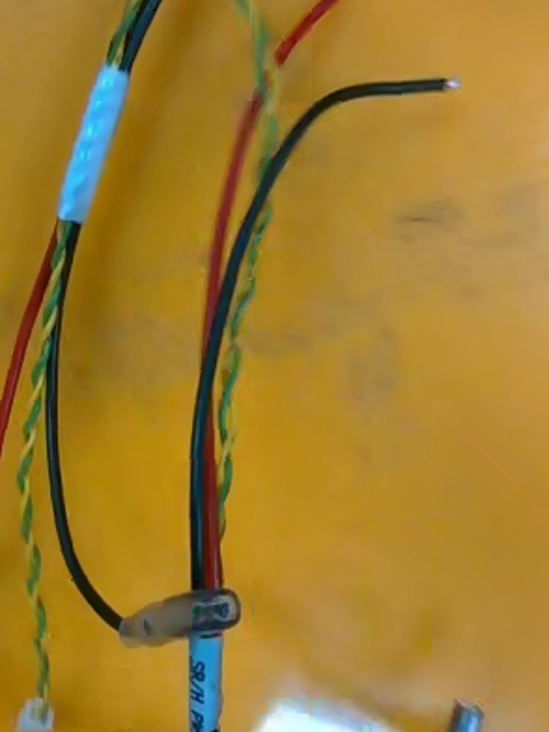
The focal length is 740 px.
**Question:** How far does the spot at pixel (x=387, y=441) lie from the point of view of this shot?
**Answer:** Approximately 137 millimetres.

**Question:** hey which is further back, the spot at pixel (x=241, y=10) or the spot at pixel (x=288, y=548)
**Answer:** The spot at pixel (x=288, y=548).

**Question:** What is the true 3D distance from the spot at pixel (x=58, y=4) to the spot at pixel (x=387, y=441)?
**Answer:** Approximately 92 millimetres.

